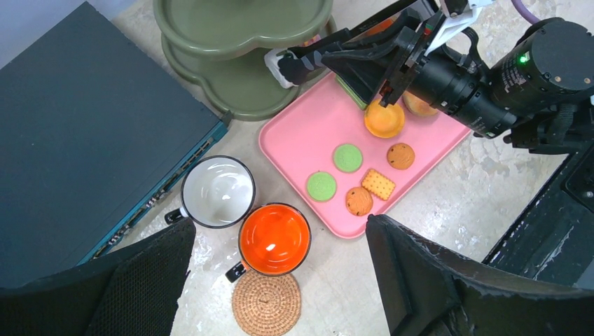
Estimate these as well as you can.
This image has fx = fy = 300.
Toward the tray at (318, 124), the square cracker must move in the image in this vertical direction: up.
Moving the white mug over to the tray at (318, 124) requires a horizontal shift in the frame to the right.
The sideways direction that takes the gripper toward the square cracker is right.
